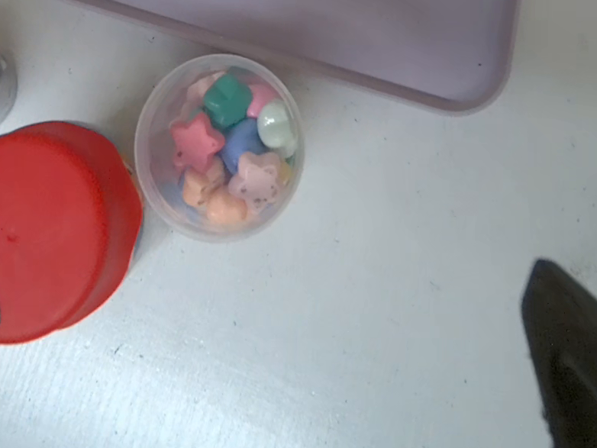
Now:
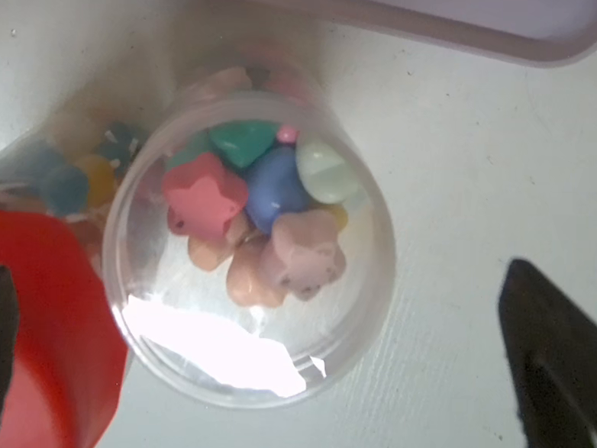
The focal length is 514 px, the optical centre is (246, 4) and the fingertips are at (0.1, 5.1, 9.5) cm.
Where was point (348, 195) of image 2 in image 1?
[287, 143]
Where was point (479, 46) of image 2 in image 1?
[404, 97]
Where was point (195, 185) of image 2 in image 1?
[191, 127]
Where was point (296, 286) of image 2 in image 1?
[250, 196]
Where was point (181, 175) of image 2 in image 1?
[182, 122]
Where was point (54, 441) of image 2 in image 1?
[96, 234]
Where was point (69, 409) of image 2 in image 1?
[106, 216]
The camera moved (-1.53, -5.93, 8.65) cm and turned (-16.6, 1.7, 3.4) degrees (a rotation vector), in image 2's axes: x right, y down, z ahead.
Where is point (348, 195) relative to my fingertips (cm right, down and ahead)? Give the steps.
Same point in image 1: (287, 143)
Lens distortion: small
With the camera's turn undone = (287, 143) rotated by (16.6, -1.7, -3.4) degrees = (274, -11)
Disparity in y = -11 − 195 = -206 px
Pixels from centre = -11 − 4 = -15 px
Depth = (focal length × move down − pixels from centre × move ahead) ÷ disparity = (514 × (-5.93) − (-15) × 8.65) ÷ (-206) = (-3048.02 − (-129.75)) ÷ (-206) = -2918.27 ÷ (-206) = 14.2 cm
Right of the camera ≈ 2.8 cm
Down from the camera ≈ 4.9 cm
From the fingertips = (right, down, depth) − fingertips = (2.8, 4.9, 14.2) − (0.1, 5.1, 9.5) = (2.7, -0.2, 4.7) cm
Between the fingers? no
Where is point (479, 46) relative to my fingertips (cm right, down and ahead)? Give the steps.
Same point in image 1: (404, 97)
Lens distortion: small
With the camera's turn undone = (404, 97) rotated by (16.6, -1.7, -3.4) degrees = (387, -62)
Disparity in y = -62 − 46 = -108 px
Pixels from centre = -62 − 4 = -66 px
Depth = (focal length × move down − pixels from centre × move ahead) ÷ disparity = (514 × (-5.93) − (-66) × 8.65) ÷ (-108) = (-3048.02 − (-570.9)) ÷ (-108) = -2477.12 ÷ (-108) = 22.9 cm
Right of the camera ≈ 10.4 cm
Down from the camera ≈ 1.7 cm
From the fingertips = (right, down, depth) − fingertips = (10.4, 1.7, 22.9) − (0.1, 5.1, 9.5) = (10.3, -3.4, 13.4) cm
Between the fingers? no
